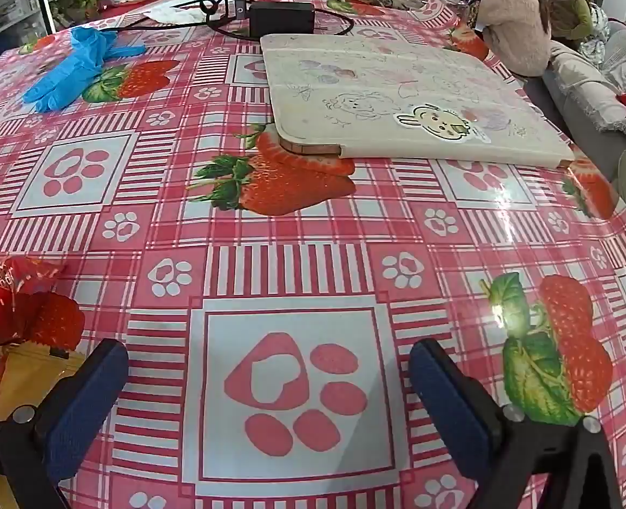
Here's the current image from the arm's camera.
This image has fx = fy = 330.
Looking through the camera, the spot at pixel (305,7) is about 0.26 m away.
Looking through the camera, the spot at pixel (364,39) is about 0.27 m away.
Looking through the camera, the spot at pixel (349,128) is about 0.18 m away.
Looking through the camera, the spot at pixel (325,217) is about 0.15 m away.
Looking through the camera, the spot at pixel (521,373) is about 0.11 m away.
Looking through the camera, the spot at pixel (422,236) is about 0.15 m away.
